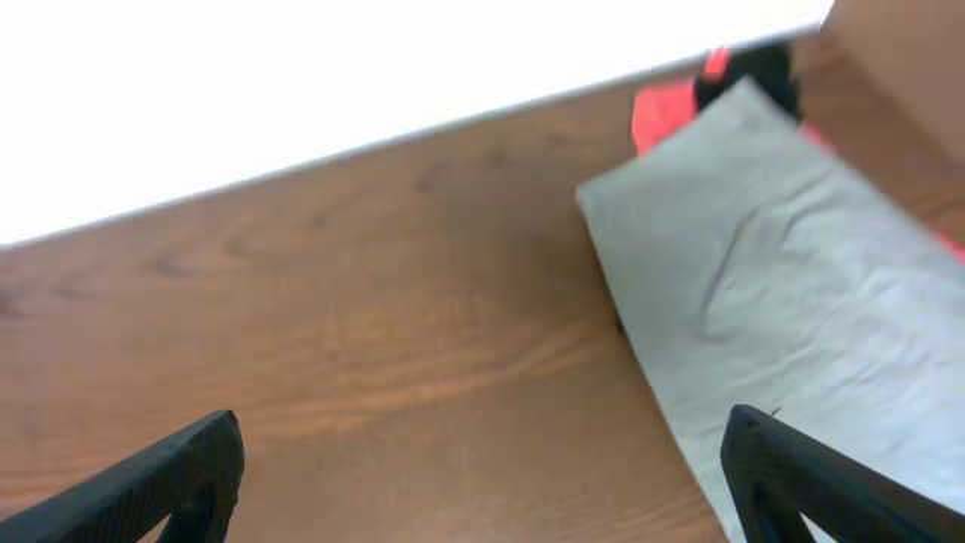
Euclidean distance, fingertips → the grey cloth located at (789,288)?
41.0 centimeters
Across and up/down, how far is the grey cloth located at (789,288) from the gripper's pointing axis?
right: 26.0 centimeters, then down: 11.3 centimeters
